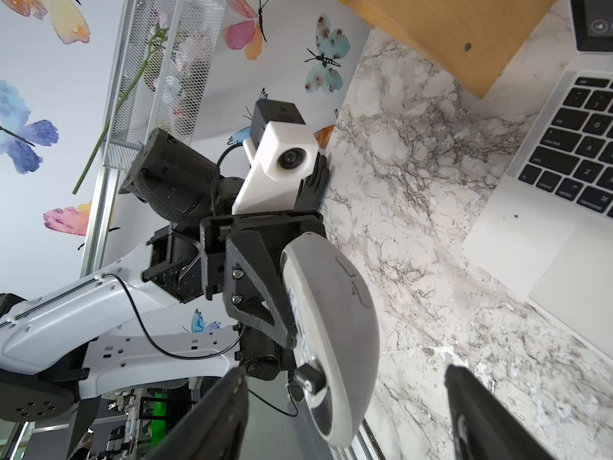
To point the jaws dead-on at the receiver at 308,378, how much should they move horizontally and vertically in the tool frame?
19 mm to the left, 24 mm down
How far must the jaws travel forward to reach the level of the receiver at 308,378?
21 mm
